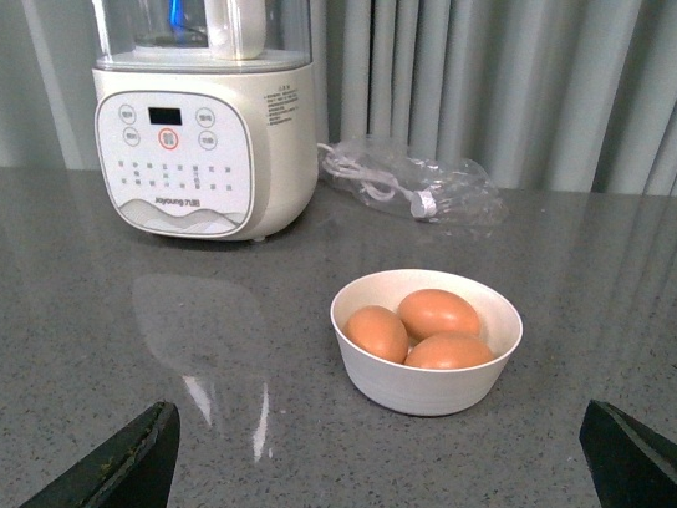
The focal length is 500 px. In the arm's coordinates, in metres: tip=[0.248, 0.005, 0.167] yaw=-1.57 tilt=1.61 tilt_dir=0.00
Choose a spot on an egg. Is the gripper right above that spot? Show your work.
Egg: at (375, 329)
Where the gripper would land: below the image
Offset right in the image ≈ 0.016 m
Offset up in the image ≈ 0.188 m
Image right, in the arm's axes = (cos(yaw), sin(yaw)) = (cos(-1.57), sin(-1.57)) = (0.001, -1.000)
Image up, in the arm's axes = (-sin(yaw), cos(yaw)) = (1.000, 0.001)
Move = offset right × image right + offset up × image up = 0.016 × (0.001, -1.000) + 0.188 × (1.000, 0.001) = (0.188, -0.016) m
Goal = tip + move = (0.248, 0.005) + (0.188, -0.016) = (0.436, -0.011) m
Distance to move = √(0.188² + (-0.016)²) = 0.189 m
Lined up (within 0.02 m)? 0.189 ≥ 0.02, so no
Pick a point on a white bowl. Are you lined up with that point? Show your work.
White bowl: at (411, 391)
Where the gripper would land: below the image
Offset right in the image ≈ 0.034 m
Offset up in the image ≈ 0.147 m
Image right, in the arm's axes = (cos(yaw), sin(yaw)) = (cos(-1.57), sin(-1.57)) = (0.001, -1.000)
Image up, in the arm's axes = (-sin(yaw), cos(yaw)) = (1.000, 0.001)
Move = offset right × image right + offset up × image up = 0.034 × (0.001, -1.000) + 0.147 × (1.000, 0.001) = (0.147, -0.034) m
Goal = tip + move = (0.248, 0.005) + (0.147, -0.034) = (0.395, -0.029) m
Distance to move = √(0.147² + (-0.034)²) = 0.151 m
Lined up (within 0.02 m)? 0.151 ≥ 0.02, so no
